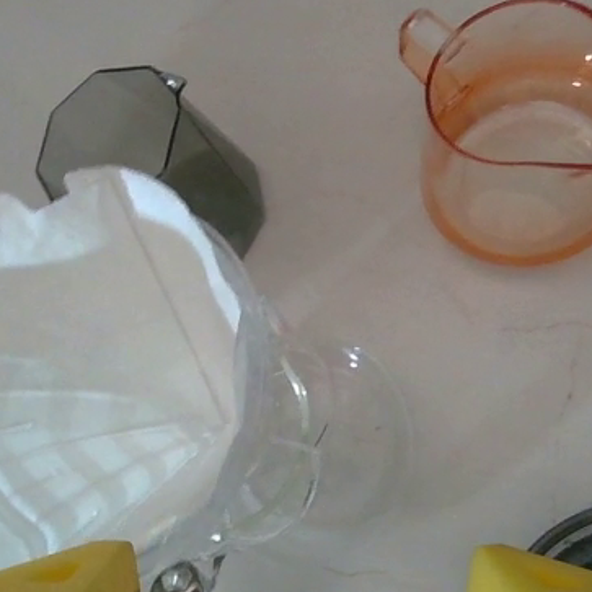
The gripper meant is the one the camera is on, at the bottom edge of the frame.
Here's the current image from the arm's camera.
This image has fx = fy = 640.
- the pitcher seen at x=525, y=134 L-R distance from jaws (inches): right: 5
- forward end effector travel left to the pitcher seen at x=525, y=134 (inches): 11
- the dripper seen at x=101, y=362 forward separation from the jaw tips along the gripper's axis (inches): 4
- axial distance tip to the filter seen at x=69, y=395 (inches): 4
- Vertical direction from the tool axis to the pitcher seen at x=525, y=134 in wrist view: up
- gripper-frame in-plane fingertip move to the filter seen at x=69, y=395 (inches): left: 3 and down: 1
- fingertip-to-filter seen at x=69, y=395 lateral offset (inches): left: 3
